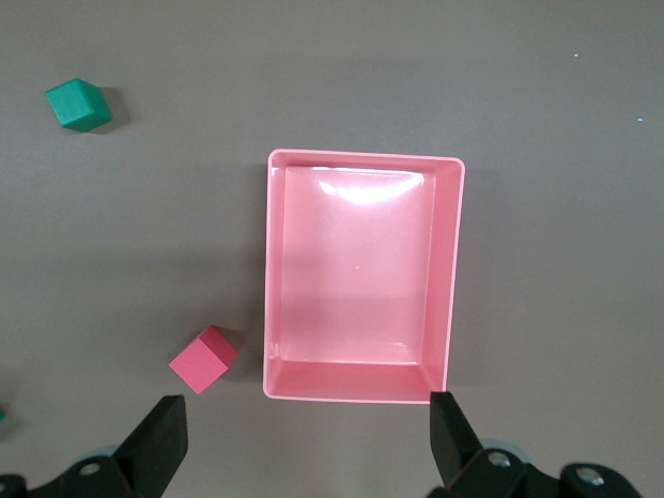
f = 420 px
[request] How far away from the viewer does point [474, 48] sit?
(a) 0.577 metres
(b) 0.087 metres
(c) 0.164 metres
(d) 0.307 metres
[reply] (a) 0.577 metres
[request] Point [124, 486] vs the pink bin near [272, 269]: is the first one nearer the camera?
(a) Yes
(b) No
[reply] (a) Yes
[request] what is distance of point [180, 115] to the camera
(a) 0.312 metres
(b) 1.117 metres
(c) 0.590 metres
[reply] (c) 0.590 metres
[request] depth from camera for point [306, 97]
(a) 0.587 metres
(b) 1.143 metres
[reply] (a) 0.587 metres
